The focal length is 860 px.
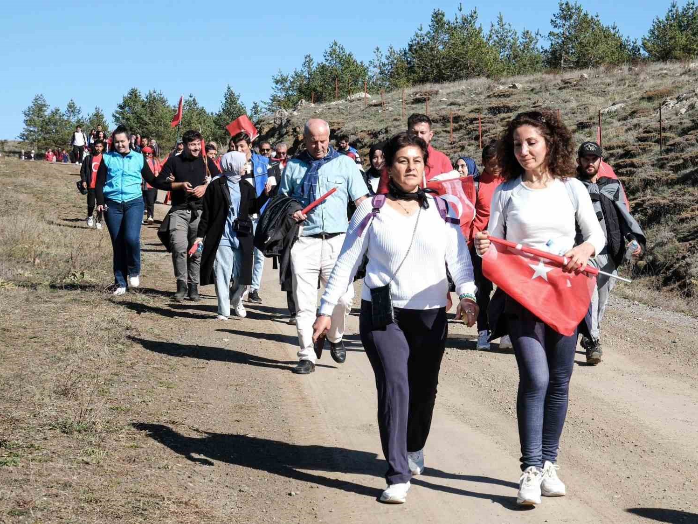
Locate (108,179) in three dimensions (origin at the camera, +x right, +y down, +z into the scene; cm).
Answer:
(-344, -118, 1234)

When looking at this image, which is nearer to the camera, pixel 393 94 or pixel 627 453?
pixel 627 453

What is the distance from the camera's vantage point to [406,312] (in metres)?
5.03

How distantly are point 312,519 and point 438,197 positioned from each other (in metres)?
2.01

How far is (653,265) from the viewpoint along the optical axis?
17833 mm

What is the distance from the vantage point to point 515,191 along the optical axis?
5102mm

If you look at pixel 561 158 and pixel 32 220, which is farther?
pixel 32 220

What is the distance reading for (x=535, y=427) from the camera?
495cm

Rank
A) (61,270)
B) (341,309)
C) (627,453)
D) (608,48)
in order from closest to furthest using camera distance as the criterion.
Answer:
(627,453)
(341,309)
(61,270)
(608,48)

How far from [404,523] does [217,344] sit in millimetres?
5468

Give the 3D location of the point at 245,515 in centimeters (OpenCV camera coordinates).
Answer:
(-58, 143, 486)

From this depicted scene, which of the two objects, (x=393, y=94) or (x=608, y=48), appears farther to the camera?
(x=608, y=48)

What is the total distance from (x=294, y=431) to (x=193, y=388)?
5.31ft

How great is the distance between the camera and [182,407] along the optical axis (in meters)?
7.17

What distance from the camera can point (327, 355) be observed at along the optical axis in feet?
31.8

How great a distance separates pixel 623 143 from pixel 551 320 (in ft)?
77.8

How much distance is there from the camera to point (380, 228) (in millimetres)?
5051

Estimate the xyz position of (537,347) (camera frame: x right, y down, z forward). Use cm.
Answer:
(108, 49, 496)

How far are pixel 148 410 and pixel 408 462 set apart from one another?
2.62m

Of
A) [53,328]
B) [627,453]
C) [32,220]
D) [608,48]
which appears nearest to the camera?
[627,453]

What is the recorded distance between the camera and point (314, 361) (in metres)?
8.62

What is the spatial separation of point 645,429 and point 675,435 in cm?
25

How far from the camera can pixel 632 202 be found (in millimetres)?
21553
